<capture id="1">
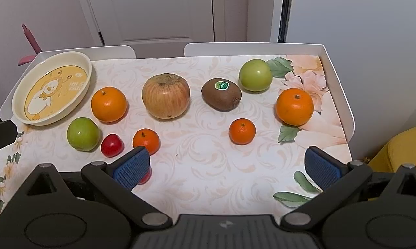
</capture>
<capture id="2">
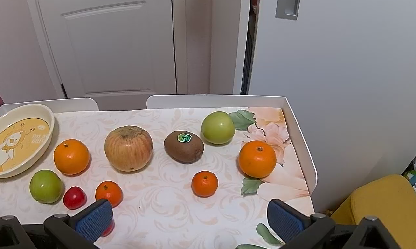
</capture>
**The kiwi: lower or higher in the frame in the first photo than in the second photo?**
higher

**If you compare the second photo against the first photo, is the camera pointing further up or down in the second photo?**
up

